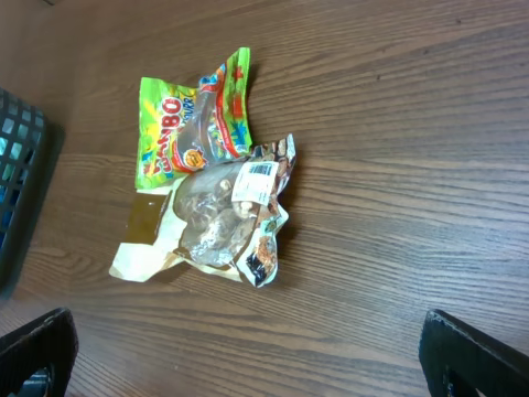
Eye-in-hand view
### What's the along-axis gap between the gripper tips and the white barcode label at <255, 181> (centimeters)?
25.7

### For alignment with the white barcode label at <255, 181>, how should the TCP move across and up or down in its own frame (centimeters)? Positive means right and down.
[0.8, 6.2]

